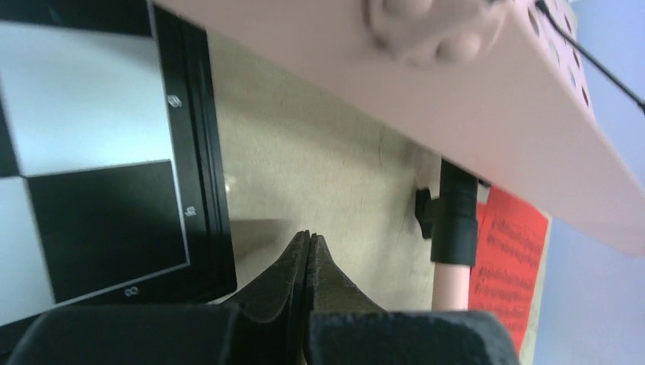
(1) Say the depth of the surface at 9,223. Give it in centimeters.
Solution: ~7.9 centimeters.
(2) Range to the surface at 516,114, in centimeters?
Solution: ~7.7 centimeters.
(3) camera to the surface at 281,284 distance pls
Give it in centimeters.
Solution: ~8.7 centimeters.
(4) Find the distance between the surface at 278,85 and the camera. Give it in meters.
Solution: ~0.147 meters.
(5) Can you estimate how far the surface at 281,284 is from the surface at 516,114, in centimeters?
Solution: ~7.2 centimeters.
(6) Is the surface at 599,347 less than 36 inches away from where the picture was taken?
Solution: Yes.
